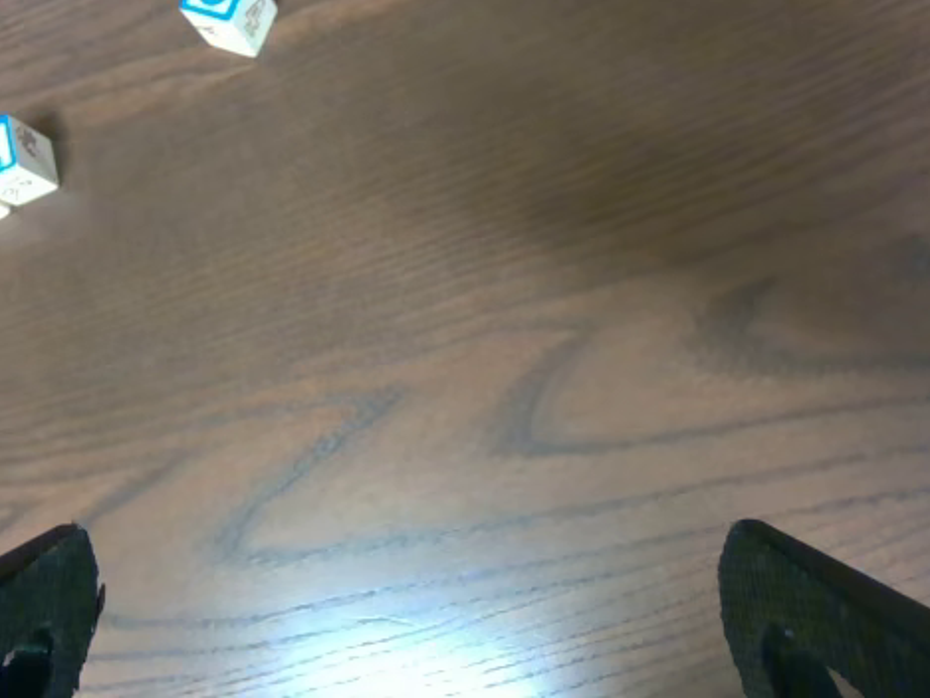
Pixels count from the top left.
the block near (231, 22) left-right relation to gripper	left
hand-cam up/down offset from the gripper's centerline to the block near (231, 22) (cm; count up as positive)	8.1
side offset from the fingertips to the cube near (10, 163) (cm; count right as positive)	-18.9
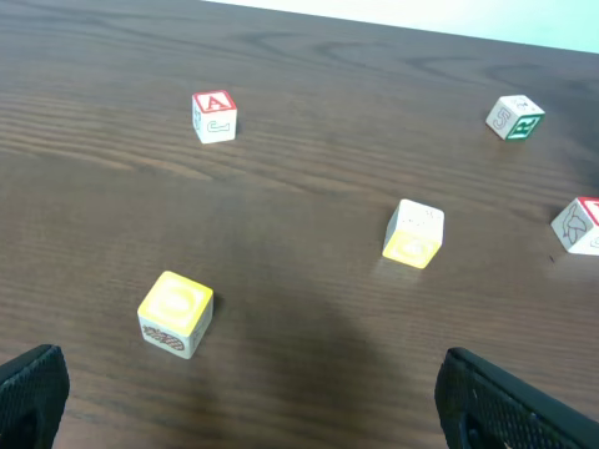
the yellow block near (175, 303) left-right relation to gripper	left
